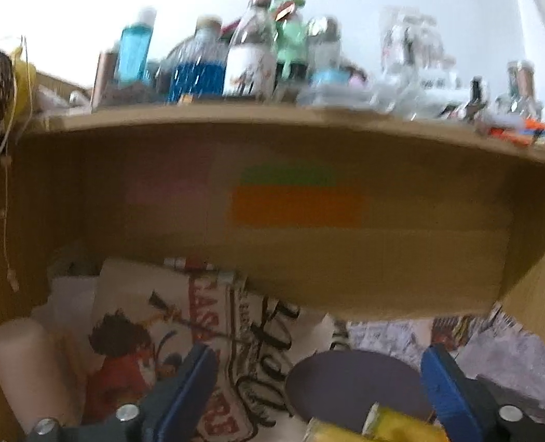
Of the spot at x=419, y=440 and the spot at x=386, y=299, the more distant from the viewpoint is the spot at x=386, y=299.
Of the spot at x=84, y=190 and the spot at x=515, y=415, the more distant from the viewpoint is the spot at x=84, y=190.
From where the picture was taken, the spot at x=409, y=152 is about 47.8 cm away.
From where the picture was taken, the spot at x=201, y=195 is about 48.8 cm away.
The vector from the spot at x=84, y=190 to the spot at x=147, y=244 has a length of 15.0 cm.
